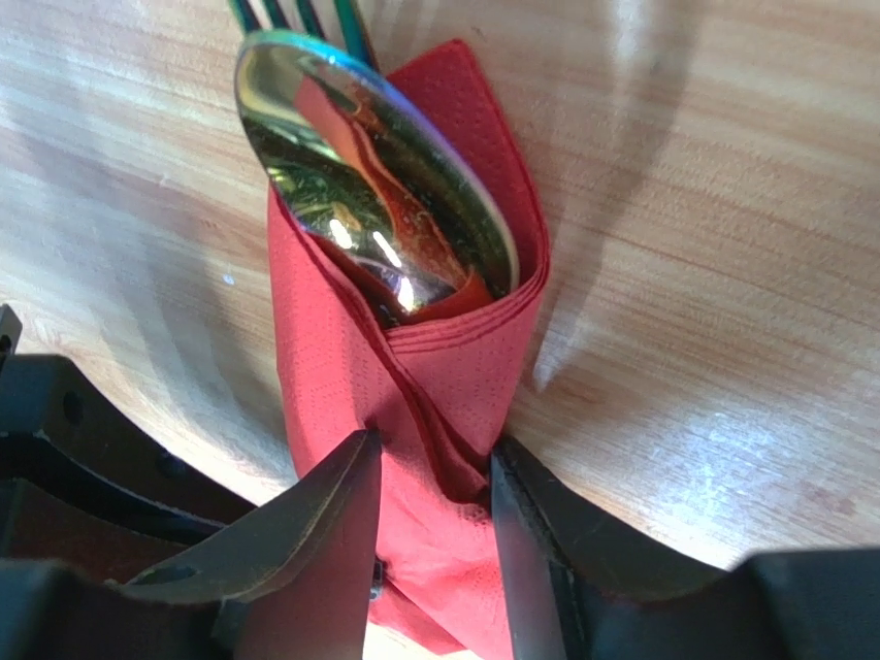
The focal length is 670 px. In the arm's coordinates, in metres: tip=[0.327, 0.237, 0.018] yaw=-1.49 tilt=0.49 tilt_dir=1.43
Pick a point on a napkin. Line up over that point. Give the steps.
Napkin: pixel (417, 380)
Where the gripper would land: (440, 445)
Error right in the image ≈ 0.000 m
Error up in the image ≈ 0.026 m
Image right, in the arm's axes = (cos(yaw), sin(yaw)) = (cos(-1.49), sin(-1.49)) = (0.081, -0.997)
Image up, in the arm's axes = (-sin(yaw), cos(yaw)) = (0.997, 0.081)
Move = error right × image right + error up × image up = 0.000 × (0.081, -0.997) + 0.026 × (0.997, 0.081) = (0.026, 0.002) m
New position = tip + move = (0.327, 0.237) + (0.026, 0.002) = (0.353, 0.239) m
Distance to move = √(0.026² + 0.002²) = 0.026 m
Lined up already (within 0.02 m)? 0.026 ≥ 0.02, so no
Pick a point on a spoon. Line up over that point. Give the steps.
Spoon: pixel (376, 184)
Where the gripper would land: (440, 445)
Error right in the image ≈ -0.006 m
Error up in the image ≈ 0.067 m
Image right, in the arm's axes = (cos(yaw), sin(yaw)) = (cos(-1.49), sin(-1.49)) = (0.081, -0.997)
Image up, in the arm's axes = (-sin(yaw), cos(yaw)) = (0.997, 0.081)
Move = error right × image right + error up × image up = -0.006 × (0.081, -0.997) + 0.067 × (0.997, 0.081) = (0.066, 0.011) m
New position = tip + move = (0.327, 0.237) + (0.066, 0.011) = (0.393, 0.248) m
Distance to move = √(0.066² + 0.011²) = 0.067 m
Lined up already (within 0.02 m)? 0.067 ≥ 0.02, so no
